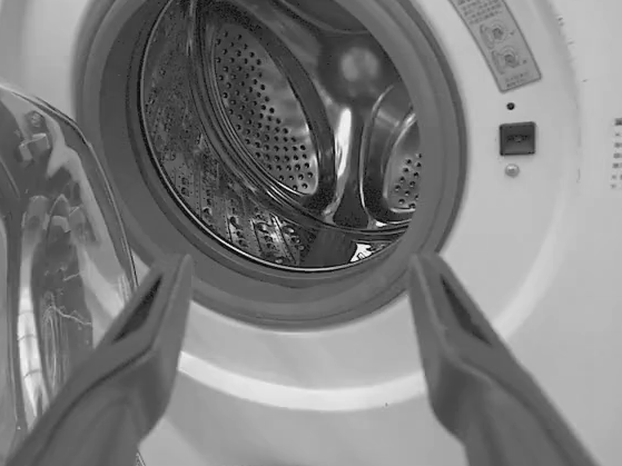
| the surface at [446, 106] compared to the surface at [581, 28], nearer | the surface at [581, 28] |
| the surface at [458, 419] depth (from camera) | 87 mm |
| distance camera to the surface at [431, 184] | 392 mm |
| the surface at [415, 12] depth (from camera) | 354 mm |
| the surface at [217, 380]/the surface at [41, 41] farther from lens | the surface at [217, 380] |
